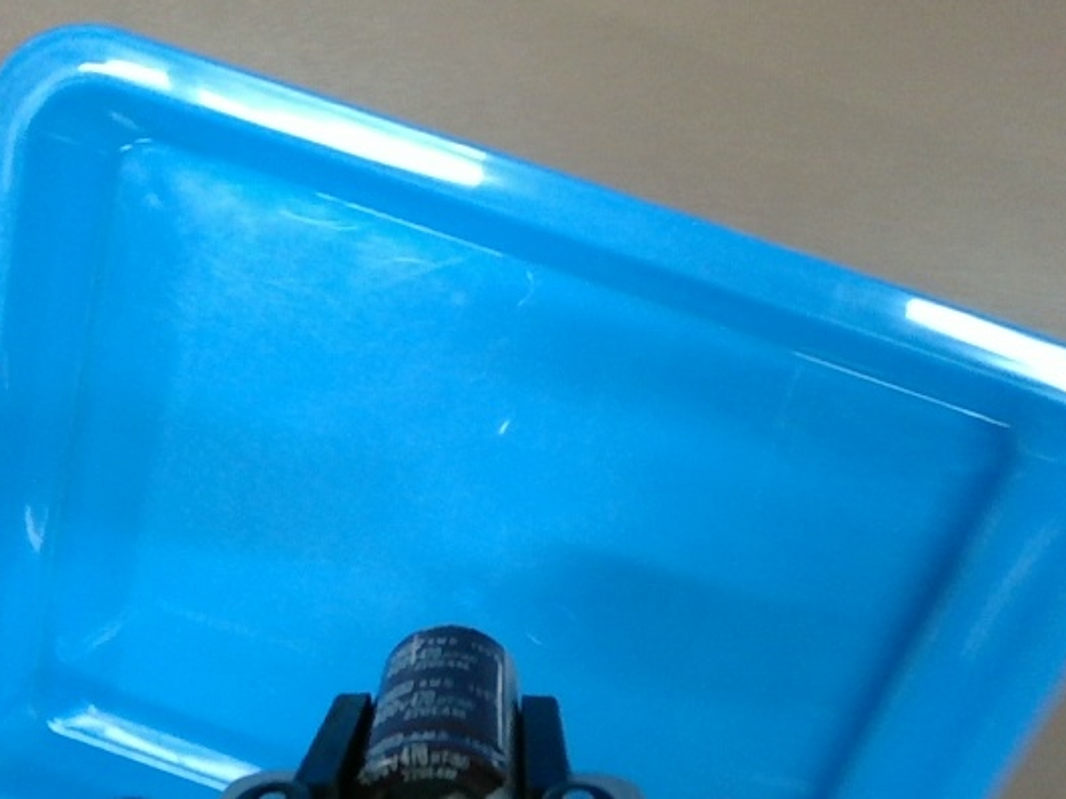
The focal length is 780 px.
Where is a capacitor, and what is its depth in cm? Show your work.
Position in the image: (436, 757)
Edges: (360, 764), (518, 764)
Span in the image = 518 - 360 = 158 px
True span ≈ 2.6 cm
Depth = focal length * true span / span in the image = 780 * 2.6 / 158 = 12.8 cm
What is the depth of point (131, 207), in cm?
23.6
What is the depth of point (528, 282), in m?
0.230
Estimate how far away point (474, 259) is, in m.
0.230
